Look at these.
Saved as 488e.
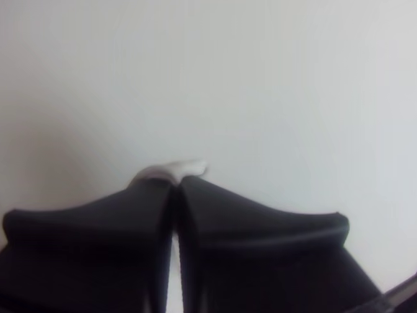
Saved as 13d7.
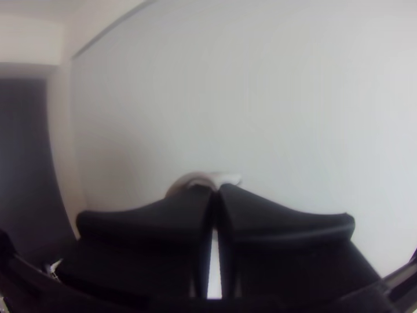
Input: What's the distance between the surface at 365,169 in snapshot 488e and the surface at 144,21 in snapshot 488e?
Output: 59.6 cm
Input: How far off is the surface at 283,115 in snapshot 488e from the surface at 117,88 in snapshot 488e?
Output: 37.9 cm
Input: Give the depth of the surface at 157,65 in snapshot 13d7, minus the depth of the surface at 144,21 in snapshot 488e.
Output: 18.3 cm
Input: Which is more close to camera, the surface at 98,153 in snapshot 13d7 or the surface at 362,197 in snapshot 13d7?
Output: the surface at 362,197 in snapshot 13d7
